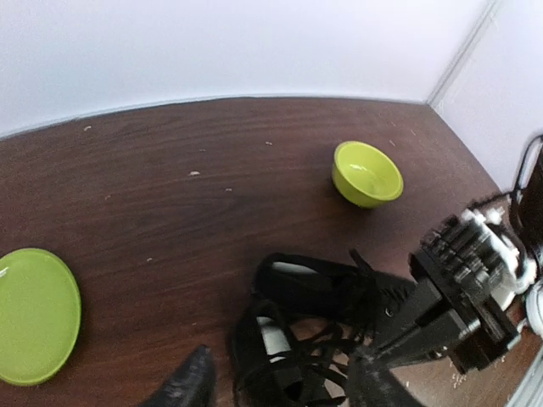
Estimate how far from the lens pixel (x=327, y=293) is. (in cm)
Maybe 26.9 cm.
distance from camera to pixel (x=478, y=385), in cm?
29.7 cm or so.
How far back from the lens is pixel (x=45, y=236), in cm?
Looks like 27.6 cm.
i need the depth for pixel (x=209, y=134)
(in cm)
44.2 cm or so.
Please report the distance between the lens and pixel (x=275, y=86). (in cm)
Depth: 56.6 cm.
